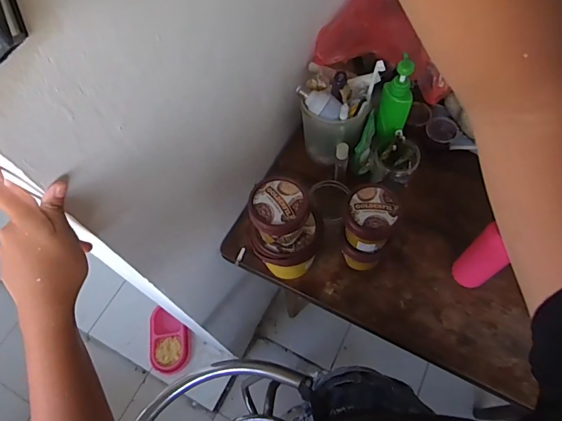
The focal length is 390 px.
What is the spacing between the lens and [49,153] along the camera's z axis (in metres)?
0.36

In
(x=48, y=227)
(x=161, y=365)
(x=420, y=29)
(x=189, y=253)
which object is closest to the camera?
(x=420, y=29)

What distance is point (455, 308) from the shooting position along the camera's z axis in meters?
0.74

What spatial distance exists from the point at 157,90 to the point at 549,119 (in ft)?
1.33

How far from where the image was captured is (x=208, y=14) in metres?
0.48

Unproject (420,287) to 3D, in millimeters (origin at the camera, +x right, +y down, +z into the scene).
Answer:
(274, 151, 770)

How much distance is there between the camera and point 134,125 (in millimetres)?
459

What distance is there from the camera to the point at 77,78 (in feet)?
1.18

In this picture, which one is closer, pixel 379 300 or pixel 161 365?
pixel 379 300

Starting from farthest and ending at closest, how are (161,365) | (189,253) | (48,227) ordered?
(161,365) > (189,253) > (48,227)

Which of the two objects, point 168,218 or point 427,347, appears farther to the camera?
point 427,347

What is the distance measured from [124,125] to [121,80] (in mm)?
52

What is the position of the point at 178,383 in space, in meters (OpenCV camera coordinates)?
(-0.211, 0.355, 0.803)

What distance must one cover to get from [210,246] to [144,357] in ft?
3.17

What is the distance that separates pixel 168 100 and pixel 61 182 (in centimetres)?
17.8

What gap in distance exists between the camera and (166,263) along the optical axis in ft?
2.13

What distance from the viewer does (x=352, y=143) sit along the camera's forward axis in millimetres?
798

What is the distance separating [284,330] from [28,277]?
1301 millimetres

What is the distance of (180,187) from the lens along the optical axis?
0.61m

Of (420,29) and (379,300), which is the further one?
(379,300)

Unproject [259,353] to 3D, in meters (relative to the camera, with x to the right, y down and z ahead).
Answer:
(-0.084, 0.562, 1.540)

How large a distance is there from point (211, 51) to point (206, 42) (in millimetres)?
19

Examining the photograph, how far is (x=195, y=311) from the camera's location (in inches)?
33.68
